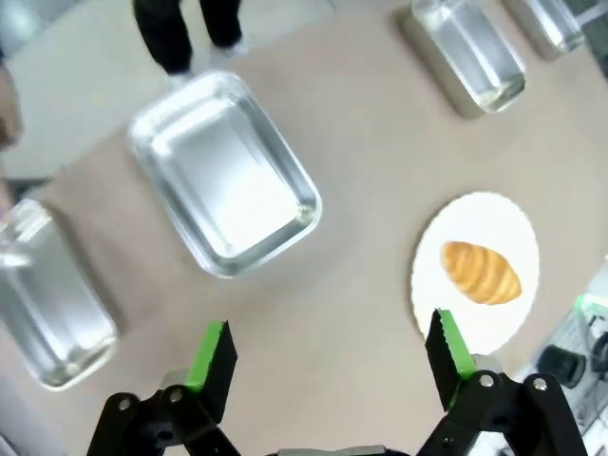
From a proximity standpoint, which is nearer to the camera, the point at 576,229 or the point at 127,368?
the point at 127,368

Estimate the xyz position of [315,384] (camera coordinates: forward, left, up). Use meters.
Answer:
(0.383, -0.014, -0.179)

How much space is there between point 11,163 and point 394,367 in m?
1.582

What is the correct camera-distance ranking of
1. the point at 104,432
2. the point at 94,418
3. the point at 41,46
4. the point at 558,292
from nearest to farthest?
the point at 104,432
the point at 94,418
the point at 558,292
the point at 41,46

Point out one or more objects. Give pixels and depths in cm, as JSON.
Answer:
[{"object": "container", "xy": [51, 303], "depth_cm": 32.0}]

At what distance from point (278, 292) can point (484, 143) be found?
0.339m

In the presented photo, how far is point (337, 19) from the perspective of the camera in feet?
1.261

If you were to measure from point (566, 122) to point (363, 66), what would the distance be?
1.304ft

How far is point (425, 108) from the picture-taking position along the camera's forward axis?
1.336 ft

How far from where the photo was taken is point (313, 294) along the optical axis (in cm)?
38.1

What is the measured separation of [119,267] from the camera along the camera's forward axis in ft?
1.117

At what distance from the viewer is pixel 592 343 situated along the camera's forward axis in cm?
64.0

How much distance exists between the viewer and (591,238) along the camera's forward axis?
1.558 feet

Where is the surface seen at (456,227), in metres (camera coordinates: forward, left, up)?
(0.405, -0.191, 0.007)

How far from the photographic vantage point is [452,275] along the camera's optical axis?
1.294 ft

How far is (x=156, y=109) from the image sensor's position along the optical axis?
30.3cm

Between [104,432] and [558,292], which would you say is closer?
[104,432]

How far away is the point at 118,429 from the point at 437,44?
455 mm
